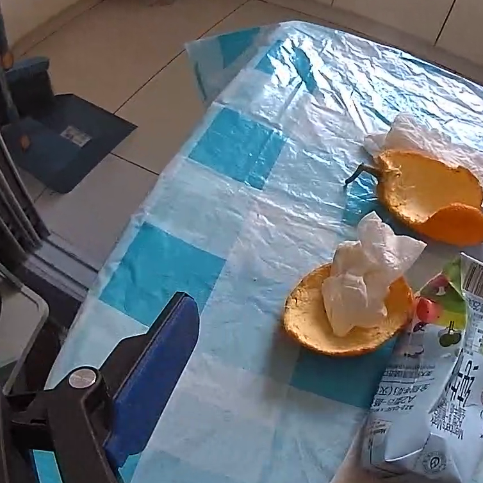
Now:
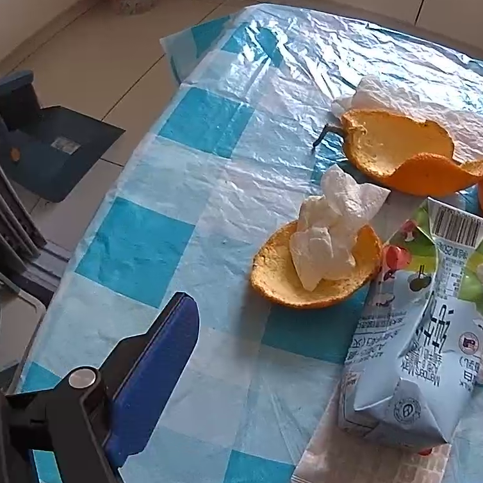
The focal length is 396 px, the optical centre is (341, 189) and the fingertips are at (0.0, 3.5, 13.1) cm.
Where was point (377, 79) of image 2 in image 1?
[411, 116]
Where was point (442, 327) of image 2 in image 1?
[467, 382]
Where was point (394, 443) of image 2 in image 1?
out of view
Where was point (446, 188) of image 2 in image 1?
[474, 238]
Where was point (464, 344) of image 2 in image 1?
out of view
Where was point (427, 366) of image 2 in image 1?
[453, 420]
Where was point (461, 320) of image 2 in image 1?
out of view
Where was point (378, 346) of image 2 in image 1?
[406, 398]
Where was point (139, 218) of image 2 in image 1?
[167, 247]
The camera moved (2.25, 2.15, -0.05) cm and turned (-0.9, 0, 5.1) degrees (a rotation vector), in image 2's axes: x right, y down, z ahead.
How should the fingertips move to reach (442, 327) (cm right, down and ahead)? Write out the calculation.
In image 1: (467, 382)
Lens distortion: too large to triangulate
Depth ≈ 17.0 cm
Right of the camera ≈ 4.7 cm
Down from the camera ≈ 6.3 cm
Offset = (right, down, depth) - fingertips = (4.7, 6.3, 17.0) - (0.0, 3.5, 13.1) = (4.7, 2.8, 3.9) cm
Is that point where the fingertips would close? no
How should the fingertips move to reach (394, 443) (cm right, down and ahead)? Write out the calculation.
In image 1: out of view, so can't triangulate
Depth ≈ 14.6 cm
Right of the camera ≈ 2.4 cm
Down from the camera ≈ 11.1 cm
Offset = (right, down, depth) - fingertips = (2.4, 11.1, 14.6) - (0.0, 3.5, 13.1) = (2.4, 7.6, 1.5) cm
Is that point where the fingertips would close? no
